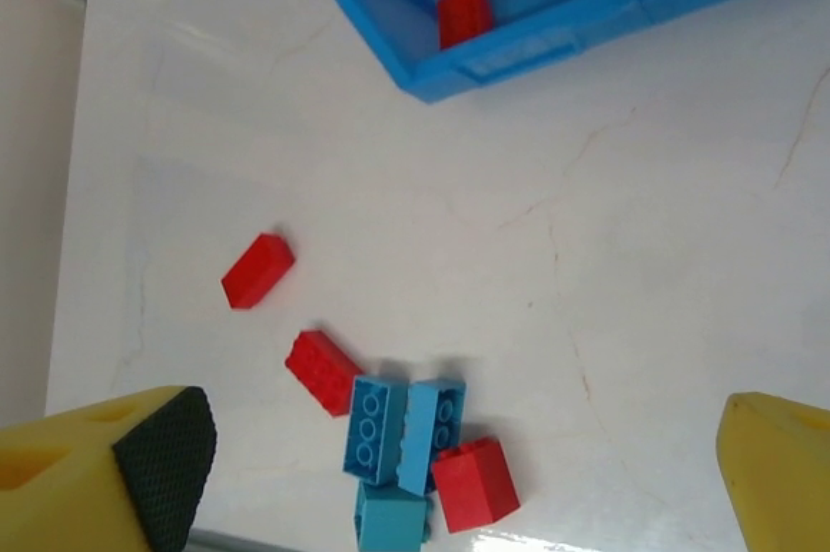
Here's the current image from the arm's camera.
Side to side, the width of the red lego near [478, 496] is about 1.7 in.
In camera coordinates, the red lego near [478, 496] has a depth of 12.1 in.
A straight line from the red lego near [478, 496] to the light blue lego near [389, 518] would be 2.7 in long.
